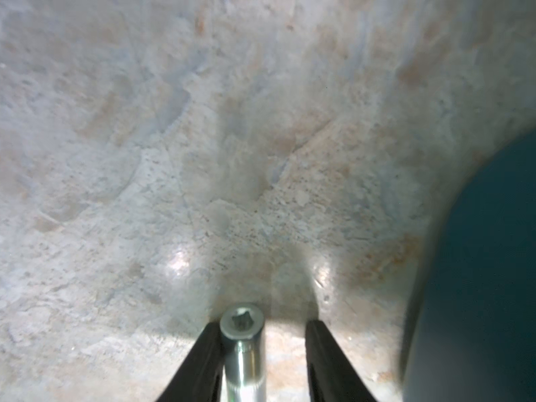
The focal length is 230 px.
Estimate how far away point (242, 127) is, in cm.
7.2
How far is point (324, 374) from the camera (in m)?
0.07
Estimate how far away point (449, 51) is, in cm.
6.7
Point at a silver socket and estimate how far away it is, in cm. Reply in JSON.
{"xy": [243, 319], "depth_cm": 8.9}
